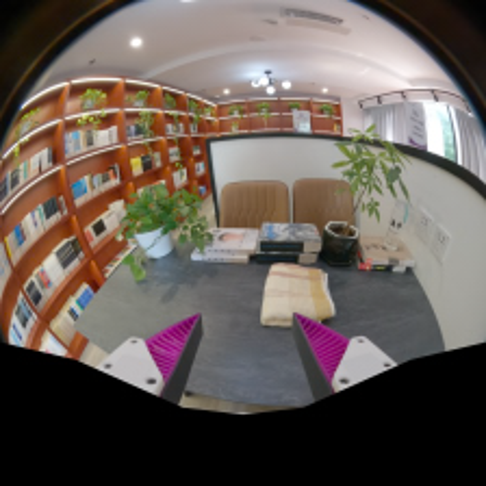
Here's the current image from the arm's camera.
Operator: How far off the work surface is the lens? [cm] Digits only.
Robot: 40.1
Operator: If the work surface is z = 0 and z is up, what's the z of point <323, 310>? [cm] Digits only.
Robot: 5.2
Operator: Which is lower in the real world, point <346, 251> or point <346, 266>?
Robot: point <346, 266>
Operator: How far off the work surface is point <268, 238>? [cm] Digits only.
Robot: 8.5
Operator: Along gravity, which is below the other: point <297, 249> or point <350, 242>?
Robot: point <297, 249>
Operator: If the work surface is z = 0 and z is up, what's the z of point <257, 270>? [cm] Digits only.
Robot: 0.0
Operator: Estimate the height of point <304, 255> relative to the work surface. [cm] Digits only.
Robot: 3.3
